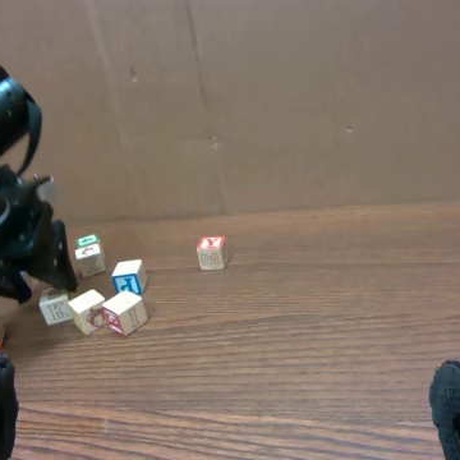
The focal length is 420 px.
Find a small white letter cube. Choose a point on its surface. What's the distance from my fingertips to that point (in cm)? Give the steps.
Where the fingertips would meet: pixel (233, 380), depth: about 9.5 cm
Small white letter cube: pixel (86, 306), depth: about 42.5 cm
Forward = object depth - fingertip depth = 42.5 - 9.5 = 33.0 cm
Right of the fingertips: about -15.2 cm
Down from the fingertips: about 4.5 cm
Total distance = sqrt(forward^2 + right^2 + down^2) = sqrt(33.0^2 + (-15.2)^2 + 4.5^2) = 36.6 cm
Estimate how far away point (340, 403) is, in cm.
30.6
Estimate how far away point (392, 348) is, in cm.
34.7
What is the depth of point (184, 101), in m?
0.597
